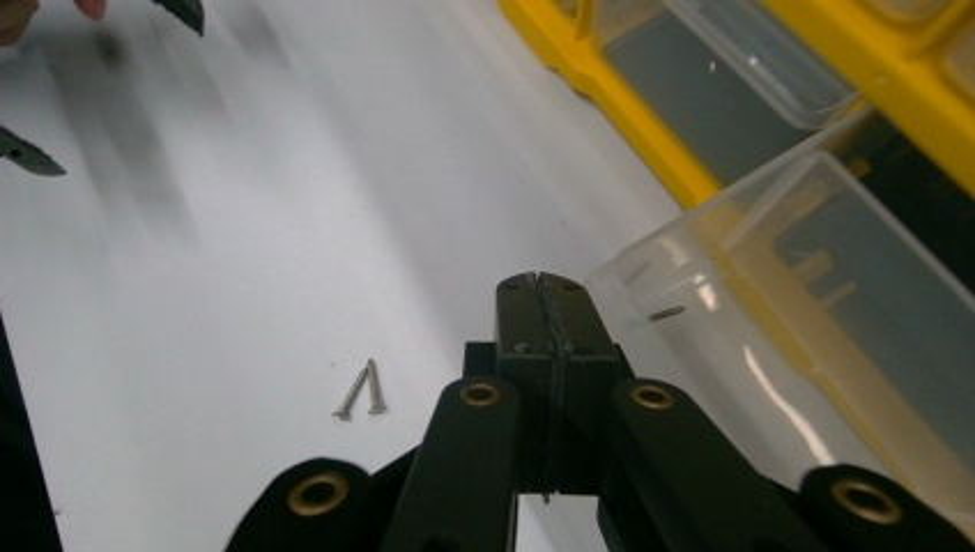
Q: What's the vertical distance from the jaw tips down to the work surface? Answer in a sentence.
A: The drop is 11.2 cm.
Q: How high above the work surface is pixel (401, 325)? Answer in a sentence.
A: Its height is 0.0 cm.
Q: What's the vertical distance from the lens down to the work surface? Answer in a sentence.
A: The camera is at 22.1 cm.
